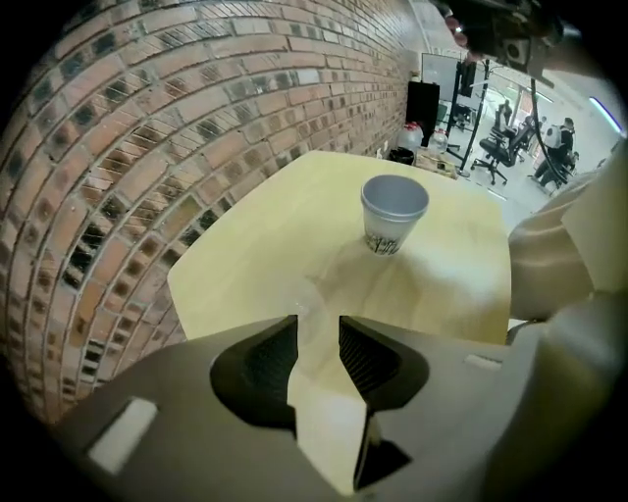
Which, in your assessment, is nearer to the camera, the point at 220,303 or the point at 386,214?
the point at 386,214

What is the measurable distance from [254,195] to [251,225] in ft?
0.407

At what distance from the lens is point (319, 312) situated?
0.182 meters

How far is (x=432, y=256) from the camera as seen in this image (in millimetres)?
191

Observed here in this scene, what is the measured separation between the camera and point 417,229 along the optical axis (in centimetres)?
22.1

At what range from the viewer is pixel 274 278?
0.222 m

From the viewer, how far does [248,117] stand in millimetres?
287

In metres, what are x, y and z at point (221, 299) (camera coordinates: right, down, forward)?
(-0.158, 0.089, 0.216)

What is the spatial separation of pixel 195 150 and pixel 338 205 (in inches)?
13.28

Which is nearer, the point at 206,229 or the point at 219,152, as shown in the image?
the point at 219,152

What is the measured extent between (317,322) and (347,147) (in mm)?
851

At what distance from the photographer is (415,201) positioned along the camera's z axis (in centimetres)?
15.4

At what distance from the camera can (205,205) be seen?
0.311 meters

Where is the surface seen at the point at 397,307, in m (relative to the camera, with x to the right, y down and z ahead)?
(0.104, 0.077, 0.165)

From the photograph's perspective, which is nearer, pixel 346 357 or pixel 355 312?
pixel 346 357

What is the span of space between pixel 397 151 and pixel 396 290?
1784mm

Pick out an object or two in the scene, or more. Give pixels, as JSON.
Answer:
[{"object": "clear cup", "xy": [308, 291]}, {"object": "grey cup", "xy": [394, 212]}]

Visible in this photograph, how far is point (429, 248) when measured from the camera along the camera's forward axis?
0.199m
